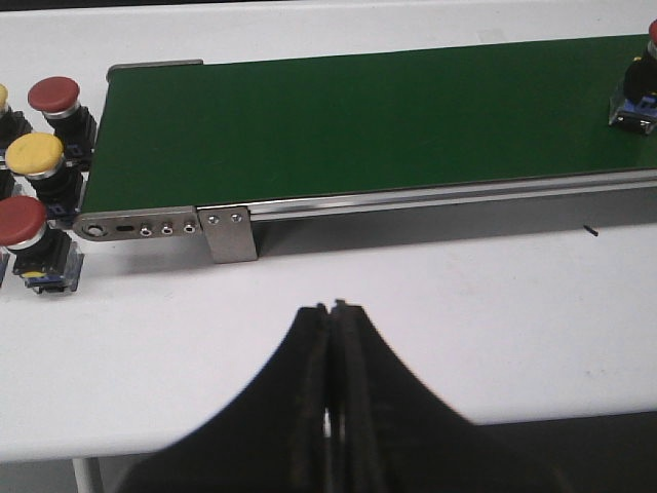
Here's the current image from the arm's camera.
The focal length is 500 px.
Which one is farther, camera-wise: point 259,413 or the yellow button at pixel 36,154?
yellow button at pixel 36,154

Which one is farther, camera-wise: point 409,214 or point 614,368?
point 409,214

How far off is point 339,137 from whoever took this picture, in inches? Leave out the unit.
14.9

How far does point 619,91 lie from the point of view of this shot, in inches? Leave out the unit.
15.3

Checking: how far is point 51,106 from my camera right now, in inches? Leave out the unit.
15.4

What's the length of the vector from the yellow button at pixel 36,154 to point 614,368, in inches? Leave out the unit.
17.0

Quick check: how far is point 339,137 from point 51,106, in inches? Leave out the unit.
8.8

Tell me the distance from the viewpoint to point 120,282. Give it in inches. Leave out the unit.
15.2

